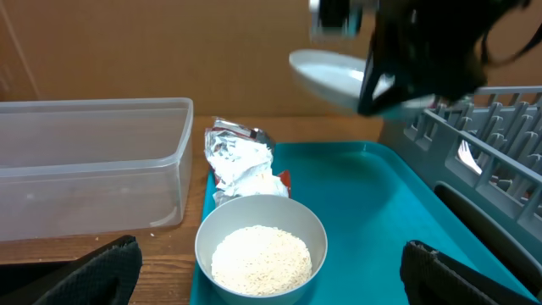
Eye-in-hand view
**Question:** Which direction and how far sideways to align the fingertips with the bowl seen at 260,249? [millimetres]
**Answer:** left by 12

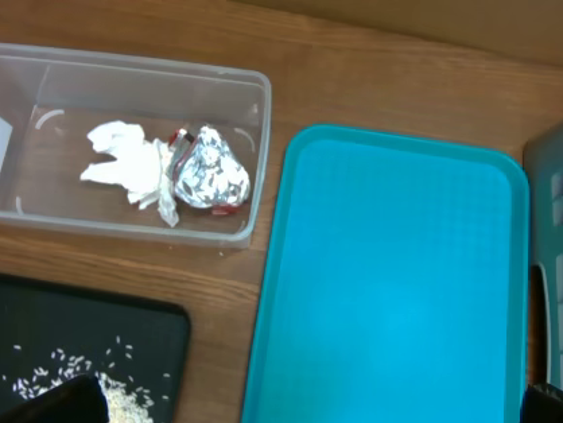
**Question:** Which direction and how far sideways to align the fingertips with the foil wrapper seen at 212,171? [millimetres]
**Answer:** left by 115

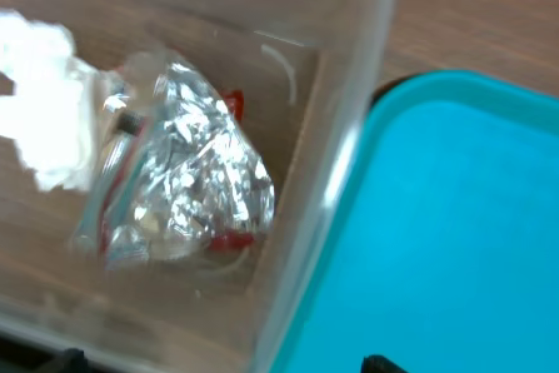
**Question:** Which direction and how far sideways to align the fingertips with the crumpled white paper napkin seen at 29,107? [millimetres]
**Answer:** left by 106

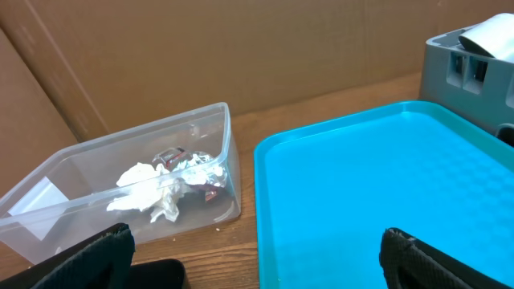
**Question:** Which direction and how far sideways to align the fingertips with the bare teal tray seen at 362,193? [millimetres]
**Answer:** right by 127

